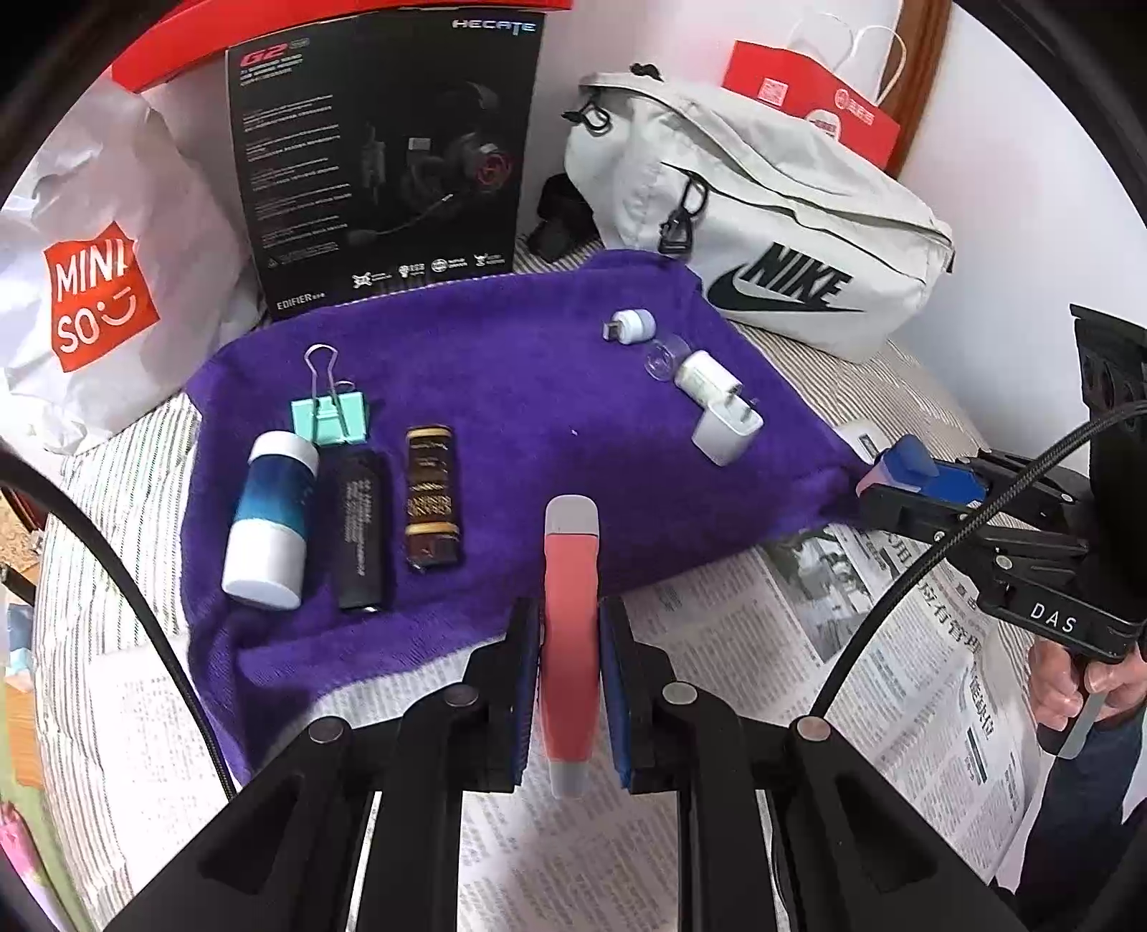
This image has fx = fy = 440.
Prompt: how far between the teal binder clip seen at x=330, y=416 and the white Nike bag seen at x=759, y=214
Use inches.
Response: Approximately 12.7 inches.

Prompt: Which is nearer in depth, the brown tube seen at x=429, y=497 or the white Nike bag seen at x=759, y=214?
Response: The brown tube, by the look of it.

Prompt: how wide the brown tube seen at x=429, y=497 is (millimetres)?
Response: Probably around 23 millimetres.

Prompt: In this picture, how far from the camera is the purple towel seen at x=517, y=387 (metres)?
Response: Around 0.252 metres.

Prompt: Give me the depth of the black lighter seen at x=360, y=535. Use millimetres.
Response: I'd estimate 175 millimetres.

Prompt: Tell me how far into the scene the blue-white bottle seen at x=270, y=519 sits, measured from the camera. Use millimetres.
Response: The depth is 148 millimetres.

